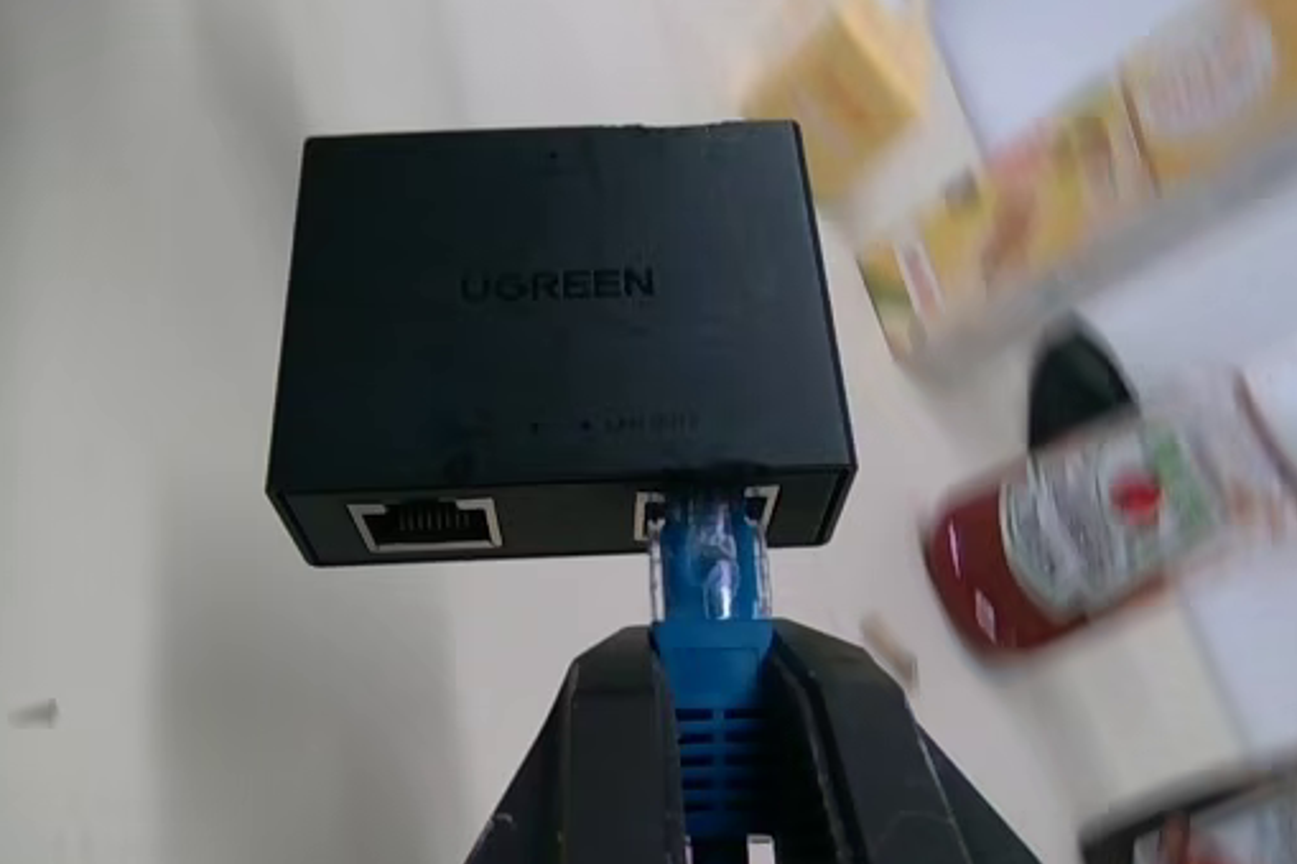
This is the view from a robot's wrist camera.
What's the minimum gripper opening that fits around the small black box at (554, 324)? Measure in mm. 58mm
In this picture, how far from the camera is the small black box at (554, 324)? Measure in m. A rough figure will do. 0.11m
